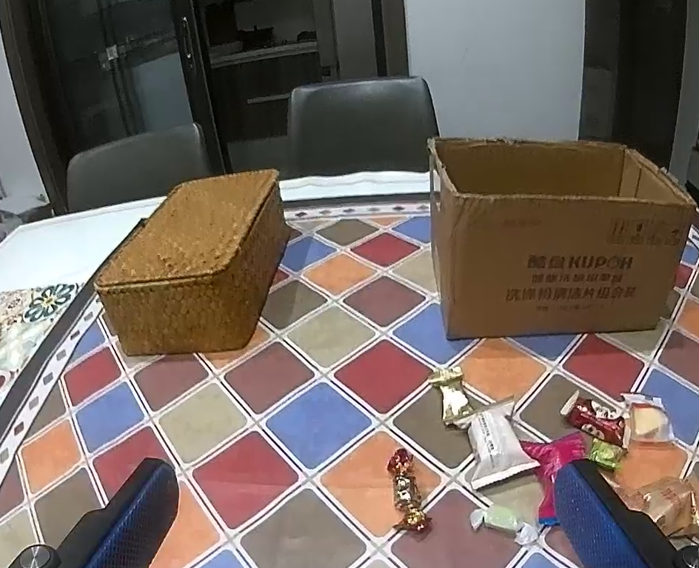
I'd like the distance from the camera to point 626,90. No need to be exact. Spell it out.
two hundred eighty-three centimetres
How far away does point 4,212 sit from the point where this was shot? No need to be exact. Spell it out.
one hundred fifty-five centimetres
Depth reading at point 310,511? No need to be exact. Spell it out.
twenty-nine centimetres
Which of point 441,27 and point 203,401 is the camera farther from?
point 441,27
